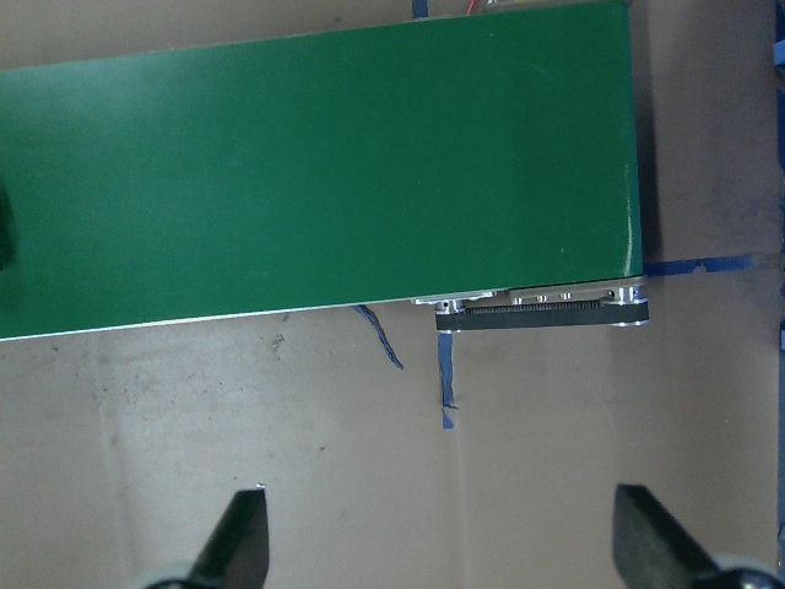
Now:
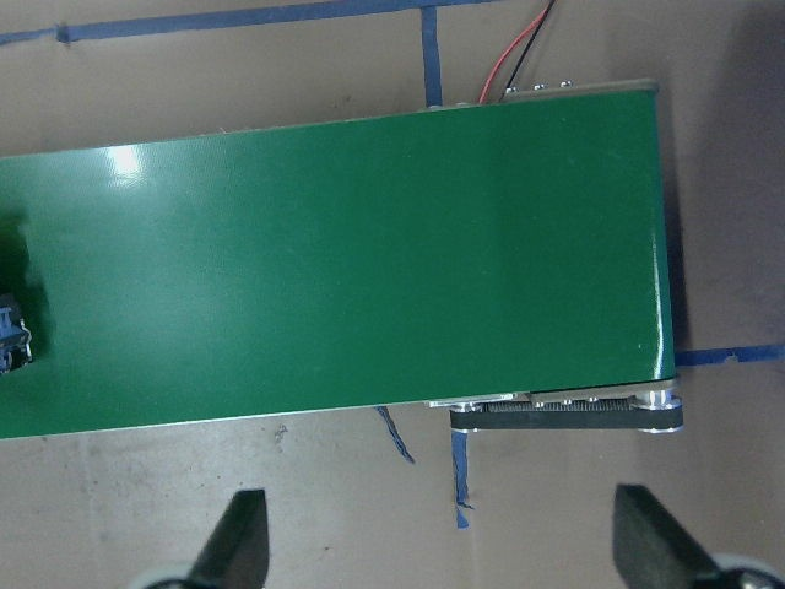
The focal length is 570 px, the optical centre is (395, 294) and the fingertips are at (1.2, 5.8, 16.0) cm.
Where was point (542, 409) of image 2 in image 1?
[521, 308]
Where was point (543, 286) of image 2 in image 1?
[522, 188]
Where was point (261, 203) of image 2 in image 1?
[251, 110]
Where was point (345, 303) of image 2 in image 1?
[333, 205]
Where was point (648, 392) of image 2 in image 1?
[617, 288]
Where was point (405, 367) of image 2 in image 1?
[391, 266]
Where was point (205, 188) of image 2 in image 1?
[195, 97]
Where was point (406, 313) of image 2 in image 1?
[392, 214]
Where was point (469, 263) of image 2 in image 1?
[451, 165]
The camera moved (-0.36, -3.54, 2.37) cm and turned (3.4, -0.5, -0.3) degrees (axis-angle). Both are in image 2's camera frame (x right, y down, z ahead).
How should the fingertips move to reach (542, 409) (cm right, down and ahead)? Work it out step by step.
Same point in image 1: (521, 308)
Lens distortion: small
Without the rotation = (521, 308) rotated by (-3.4, 0.5, 0.3) degrees = (526, 343)
Shift in y = 343 − 409 = -66 px
Pixels from centre = 343 − 294 = 49 px
Depth = (focal length × move down − pixels from centre × move ahead) ÷ shift = (570 × (-3.54) − 49 × 2.37) ÷ (-66) = (-2017.8 − 116.13) ÷ (-66) = -2133.93 ÷ (-66) = 32.3 cm
Right of the camera = (x − centre x) × depth ÷ focal length = (542 − 395) × 32.3 ÷ 570 = 8.3 cm
Down from the camera = (y − centre y) × depth ÷ focal length = (409 − 294) × 32.3 ÷ 570 = 6.5 cm
Offset = (right, down, depth) − fingertips = (8.3, 6.5, 32.3) − (1.2, 5.8, 16.0) = (7.1, 0.7, 16.3) cm
Between the fingers? no
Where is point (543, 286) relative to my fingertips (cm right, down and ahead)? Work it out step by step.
Same point in image 1: (522, 188)
Lens distortion: small
Without the rotation = (522, 188) rotated by (-3.4, 0.5, 0.3) degrees = (527, 223)
Shift in y = 223 − 286 = -63 px
Pixels from centre = 223 − 294 = -71 px
Depth = (focal length × move down − pixels from centre × move ahead) ÷ shift = (570 × (-3.54) − (-71) × 2.37) ÷ (-63) = (-2017.8 − (-168.27)) ÷ (-63) = -1849.53 ÷ (-63) = 29.4 cm
Right of the camera = (x − centre x) × depth ÷ focal length = (543 − 395) × 29.4 ÷ 570 = 7.6 cm
Down from the camera = (y − centre y) × depth ÷ focal length = (286 − 294) × 29.4 ÷ 570 = -0.4 cm
Offset = (right, down, depth) − fingertips = (7.6, -0.4, 29.4) − (1.2, 5.8, 16.0) = (6.4, -6.2, 13.4) cm
Between the fingers? no
